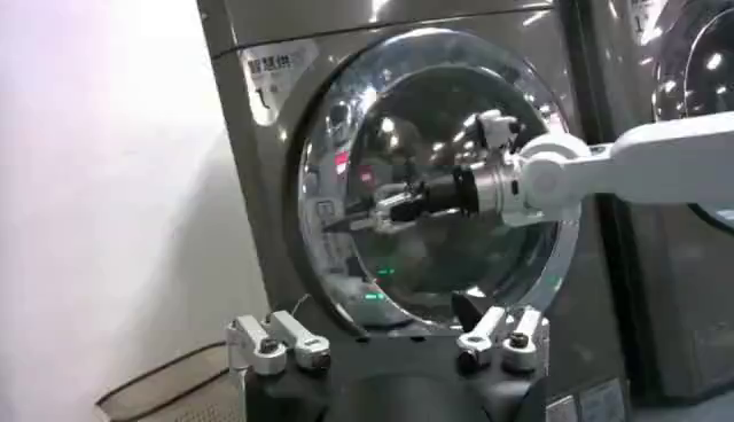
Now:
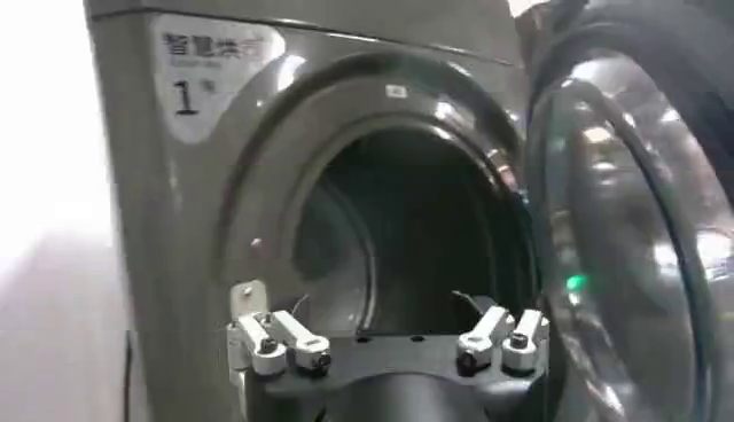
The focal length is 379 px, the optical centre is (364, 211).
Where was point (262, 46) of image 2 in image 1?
[304, 54]
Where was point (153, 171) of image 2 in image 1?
[250, 144]
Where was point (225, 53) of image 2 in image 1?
[282, 65]
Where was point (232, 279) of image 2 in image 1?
[299, 203]
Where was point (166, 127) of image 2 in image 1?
[254, 118]
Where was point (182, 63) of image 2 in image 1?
[259, 77]
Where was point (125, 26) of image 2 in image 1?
[227, 59]
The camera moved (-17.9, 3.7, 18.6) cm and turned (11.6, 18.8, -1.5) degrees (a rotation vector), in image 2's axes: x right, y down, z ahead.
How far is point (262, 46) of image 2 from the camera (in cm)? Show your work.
Match in image 1: (304, 54)
Lens distortion: small
Corrected for the turn = (304, 54) rotated by (-11.6, -18.8, 1.5) degrees = (176, 123)
Disparity in x = 176 - 262 = -86 px
Pixels from centre = 176 - 364 = -188 px
Depth = (focal length * move right - pixels from centre * move ahead) / disparity = (379 * (-17.9) - (-188) * 18.6) / (-86) = (-6784.1 - (-3496.8)) / (-86) = -3287.3 / (-86) = 38.2 cm
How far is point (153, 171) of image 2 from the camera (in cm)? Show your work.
Match in image 1: (250, 144)
Lens distortion: small
Corrected for the turn = (250, 144) rotated by (-11.6, -18.8, 1.5) degrees = (98, 212)
Disparity in x = 98 - 153 = -55 px
Pixels from centre = 98 - 364 = -266 px
Depth = (focal length * move right - pixels from centre * move ahead) / disparity = (379 * (-17.9) - (-266) * 18.6) / (-55) = (-6784.1 - (-4947.6)) / (-55) = -1836.5 / (-55) = 33.4 cm
